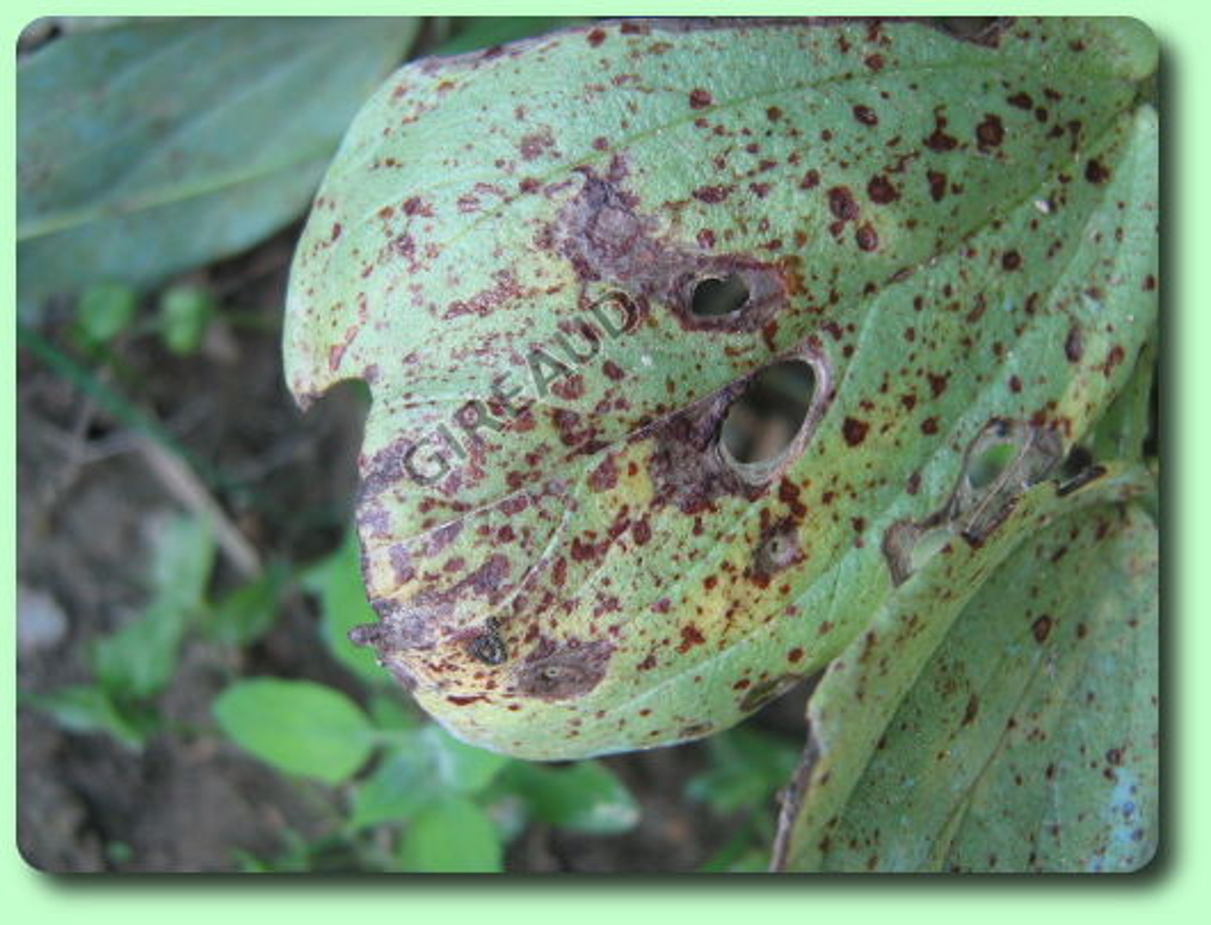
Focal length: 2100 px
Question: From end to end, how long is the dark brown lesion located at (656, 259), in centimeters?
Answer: 1.7

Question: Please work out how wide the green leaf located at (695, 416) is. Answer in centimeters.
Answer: 5.5

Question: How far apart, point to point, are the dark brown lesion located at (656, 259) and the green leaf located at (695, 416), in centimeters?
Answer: 1.2

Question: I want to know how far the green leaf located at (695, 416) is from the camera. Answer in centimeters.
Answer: 15.6

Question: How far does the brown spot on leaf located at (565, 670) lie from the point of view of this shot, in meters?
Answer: 0.156

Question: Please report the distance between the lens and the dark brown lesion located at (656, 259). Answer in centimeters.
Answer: 15.4

